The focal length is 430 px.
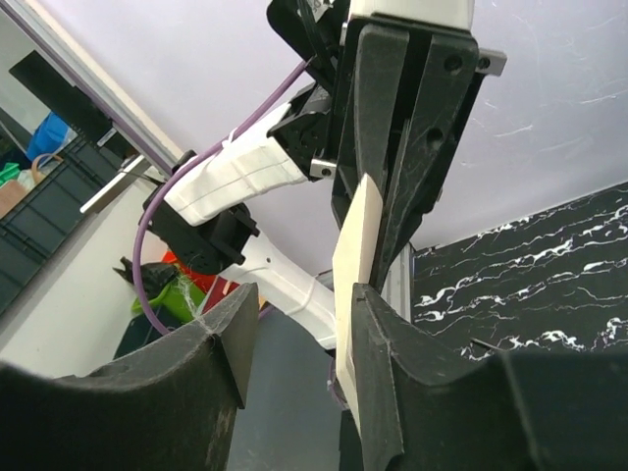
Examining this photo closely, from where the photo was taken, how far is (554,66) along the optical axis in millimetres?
619

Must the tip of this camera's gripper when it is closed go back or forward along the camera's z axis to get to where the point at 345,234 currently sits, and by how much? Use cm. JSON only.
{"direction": "forward", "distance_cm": 6.1}

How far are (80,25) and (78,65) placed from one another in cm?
6.3

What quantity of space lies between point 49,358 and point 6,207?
0.793m

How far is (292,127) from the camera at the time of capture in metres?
0.333

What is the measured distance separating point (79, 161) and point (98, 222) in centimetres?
41.6

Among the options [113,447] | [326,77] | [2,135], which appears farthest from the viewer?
[2,135]

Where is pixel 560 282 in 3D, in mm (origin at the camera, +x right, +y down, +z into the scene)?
(365, 69, 616)

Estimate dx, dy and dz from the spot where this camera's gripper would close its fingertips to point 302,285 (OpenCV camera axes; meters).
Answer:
(-0.011, 0.046, 0.413)

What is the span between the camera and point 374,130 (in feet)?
0.646

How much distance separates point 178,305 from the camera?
2464mm

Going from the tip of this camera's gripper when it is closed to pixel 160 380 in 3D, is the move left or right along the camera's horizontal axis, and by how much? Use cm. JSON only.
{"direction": "left", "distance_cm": 1.9}

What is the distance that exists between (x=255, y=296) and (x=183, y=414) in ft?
0.252

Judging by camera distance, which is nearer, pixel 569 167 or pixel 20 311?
pixel 569 167

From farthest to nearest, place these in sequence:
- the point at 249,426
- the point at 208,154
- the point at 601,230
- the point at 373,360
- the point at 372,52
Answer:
the point at 249,426, the point at 601,230, the point at 208,154, the point at 372,52, the point at 373,360

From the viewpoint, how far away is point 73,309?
2280 millimetres

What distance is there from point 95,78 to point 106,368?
785 millimetres

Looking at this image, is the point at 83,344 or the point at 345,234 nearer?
the point at 345,234

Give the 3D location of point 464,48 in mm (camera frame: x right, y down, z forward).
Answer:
(66, -81, 183)

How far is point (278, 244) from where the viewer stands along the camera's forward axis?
95.4cm

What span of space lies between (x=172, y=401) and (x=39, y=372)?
96.33 inches

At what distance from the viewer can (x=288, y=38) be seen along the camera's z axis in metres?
0.294

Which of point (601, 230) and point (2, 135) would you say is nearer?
point (601, 230)

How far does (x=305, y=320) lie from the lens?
22.67 inches

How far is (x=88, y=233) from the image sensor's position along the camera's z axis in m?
2.509

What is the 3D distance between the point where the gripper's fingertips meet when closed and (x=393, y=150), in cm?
9.1

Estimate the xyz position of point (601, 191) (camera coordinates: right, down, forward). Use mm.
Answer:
(474, -72, 685)
